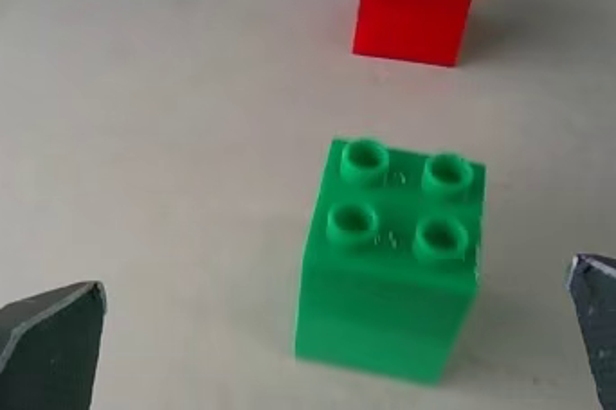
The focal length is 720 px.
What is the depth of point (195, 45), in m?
0.20
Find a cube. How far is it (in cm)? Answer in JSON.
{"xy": [388, 290], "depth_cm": 12.6}
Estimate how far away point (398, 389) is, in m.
0.14
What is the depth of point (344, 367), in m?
0.15
